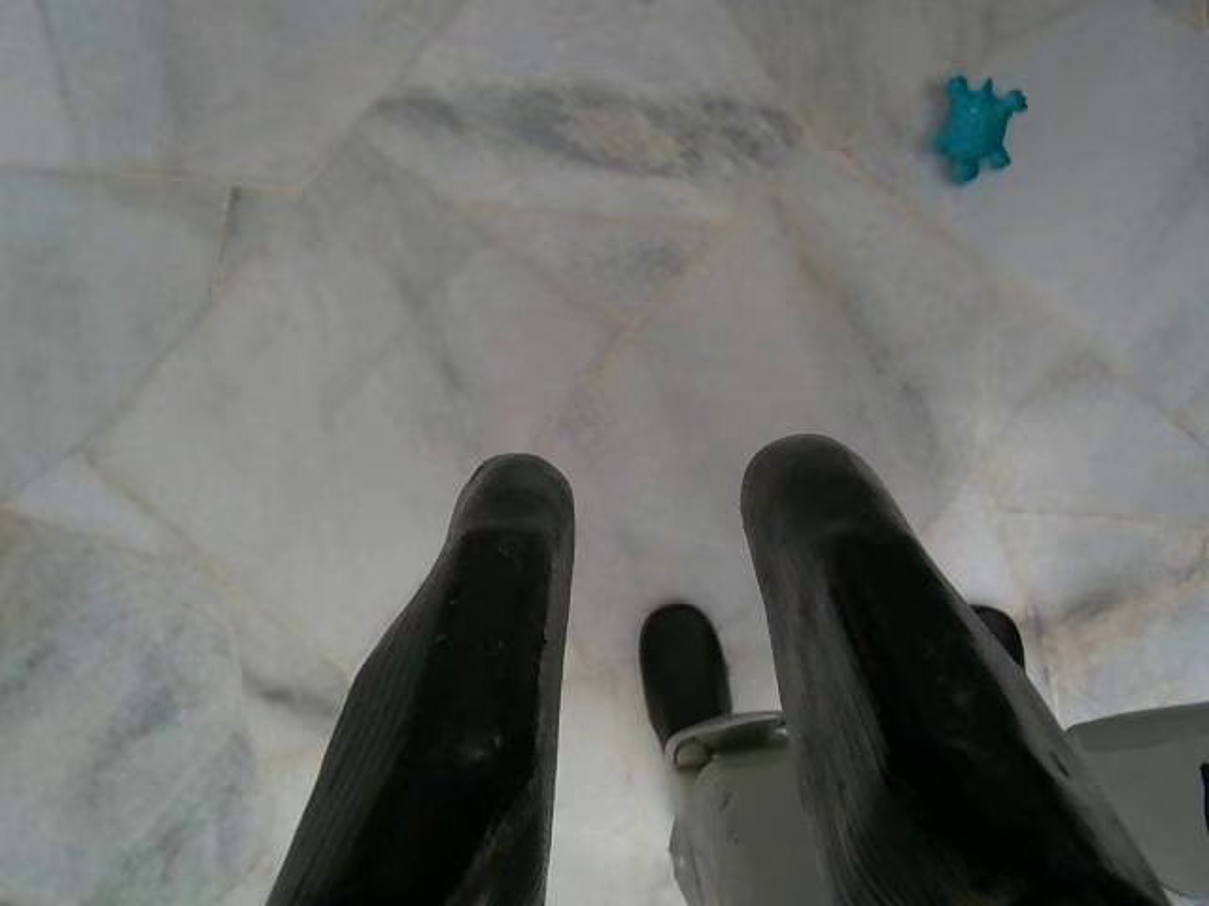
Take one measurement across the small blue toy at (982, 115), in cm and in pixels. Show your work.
True span ≈ 8.7 cm
Opposite edges: (970, 180), (990, 80)
Span in pixels = √((990 - 970)² + (180 - 80)²) = 102 px
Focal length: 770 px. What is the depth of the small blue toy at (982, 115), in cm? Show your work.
Distance from the camera = focal length × true span / span in pixels = 770 × 8.7 / 102 = 65.7 cm
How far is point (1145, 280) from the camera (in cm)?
65.8
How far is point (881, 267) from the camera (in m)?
0.662
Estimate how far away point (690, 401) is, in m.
0.659
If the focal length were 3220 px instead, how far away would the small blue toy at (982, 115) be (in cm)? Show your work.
Distance from the camera = focal length × true span / span in pixels = 3220 × 8.7 / 102 = 274.6 cm
